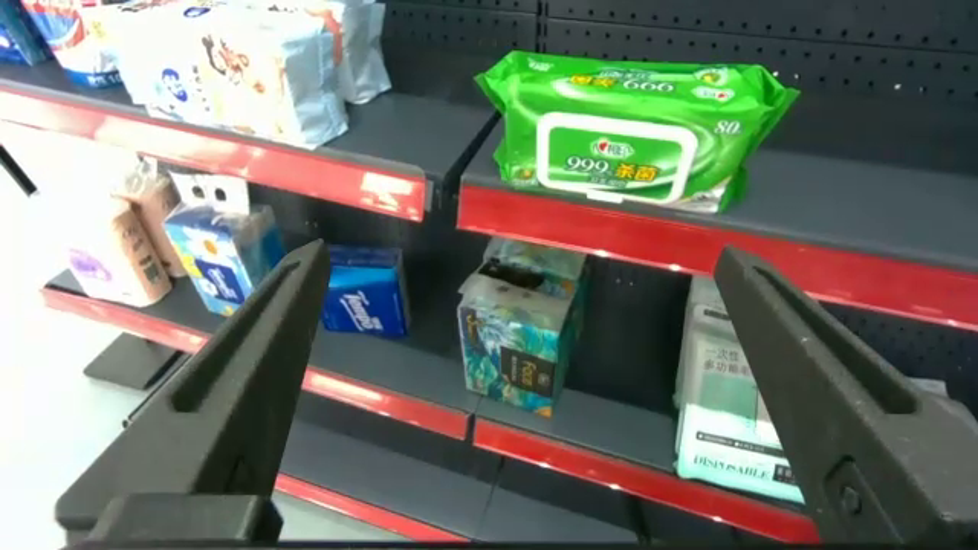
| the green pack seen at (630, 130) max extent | 19.2 centimetres. |
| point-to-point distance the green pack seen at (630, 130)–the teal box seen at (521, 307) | 32.2 centimetres. |
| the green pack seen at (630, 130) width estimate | 10.6 centimetres. |
